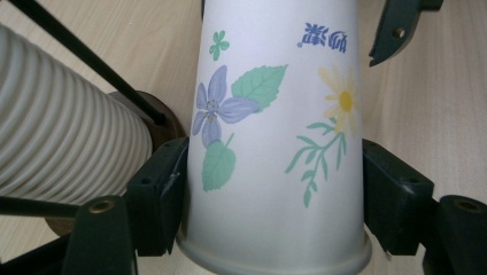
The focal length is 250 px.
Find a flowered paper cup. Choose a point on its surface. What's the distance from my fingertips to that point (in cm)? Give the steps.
Where the fingertips would meet: at (264, 154), depth ≈ 11.4 cm
Flowered paper cup: at (272, 222), depth ≈ 5.5 cm
Ahead = object depth - fingertip depth = 5.5 - 11.4 = -5.9 cm
Right of the fingertips ≈ -0.3 cm
Down from the fingertips ≈ 1.1 cm
Total distance = √(ahead² + right² + down²) = √((-5.9)² + (-0.3)² + 1.1²) = 6.0 cm
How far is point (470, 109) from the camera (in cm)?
14.3
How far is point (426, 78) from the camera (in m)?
0.156
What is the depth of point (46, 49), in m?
0.246
